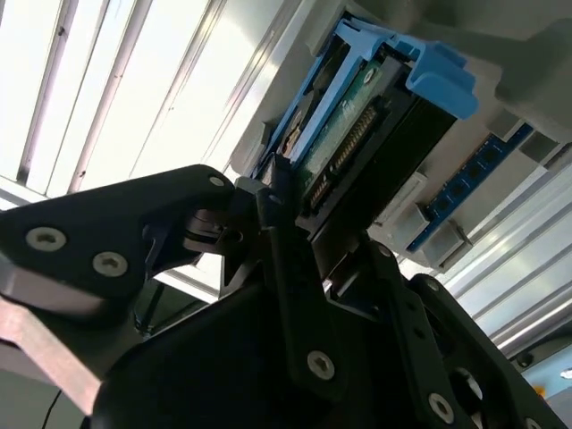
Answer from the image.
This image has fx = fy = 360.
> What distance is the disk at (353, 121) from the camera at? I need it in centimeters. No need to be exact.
roughly 11 centimeters
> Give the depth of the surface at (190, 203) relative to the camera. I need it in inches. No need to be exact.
roughly 4 inches
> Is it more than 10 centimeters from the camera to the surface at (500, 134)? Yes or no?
yes
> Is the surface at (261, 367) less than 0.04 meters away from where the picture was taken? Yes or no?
no
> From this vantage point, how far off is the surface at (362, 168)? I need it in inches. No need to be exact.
roughly 4 inches
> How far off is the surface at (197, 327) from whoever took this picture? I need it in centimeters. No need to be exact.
roughly 7 centimeters
